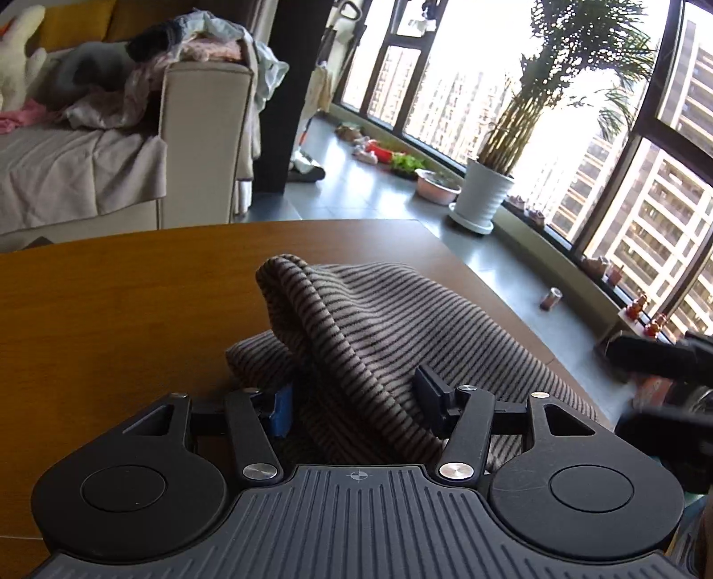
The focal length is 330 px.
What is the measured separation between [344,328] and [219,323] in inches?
4.83

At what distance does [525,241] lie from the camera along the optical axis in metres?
1.890

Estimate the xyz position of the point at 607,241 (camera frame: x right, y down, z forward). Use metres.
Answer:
(1.437, -0.312, 1.525)

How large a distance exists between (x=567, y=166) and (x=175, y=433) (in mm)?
2145

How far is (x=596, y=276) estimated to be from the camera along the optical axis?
61.13 inches

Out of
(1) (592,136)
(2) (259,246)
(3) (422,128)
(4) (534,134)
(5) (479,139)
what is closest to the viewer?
(2) (259,246)

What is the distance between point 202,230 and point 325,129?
3.193 m

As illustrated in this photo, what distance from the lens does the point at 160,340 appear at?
0.194 m

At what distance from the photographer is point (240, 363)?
0.147 m

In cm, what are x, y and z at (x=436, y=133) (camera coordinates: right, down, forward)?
(65.0, -135.6, 251.5)

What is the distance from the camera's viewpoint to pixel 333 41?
10.078ft

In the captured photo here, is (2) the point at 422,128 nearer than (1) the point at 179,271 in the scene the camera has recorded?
No

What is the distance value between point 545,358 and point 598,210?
1774mm

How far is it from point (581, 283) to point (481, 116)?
1.392 meters

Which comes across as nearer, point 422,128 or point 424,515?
point 424,515

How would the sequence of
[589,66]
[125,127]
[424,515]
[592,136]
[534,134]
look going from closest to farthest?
[424,515] < [125,127] < [589,66] < [592,136] < [534,134]

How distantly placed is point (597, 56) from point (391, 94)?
6.943 feet

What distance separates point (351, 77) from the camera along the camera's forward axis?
3300mm

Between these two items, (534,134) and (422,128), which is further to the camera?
(422,128)

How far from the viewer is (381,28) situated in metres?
2.722

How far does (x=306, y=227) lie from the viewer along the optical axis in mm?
353

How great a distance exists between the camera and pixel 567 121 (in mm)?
1480

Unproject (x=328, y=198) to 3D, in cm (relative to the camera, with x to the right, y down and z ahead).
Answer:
(-16.0, -51.7, 172.8)
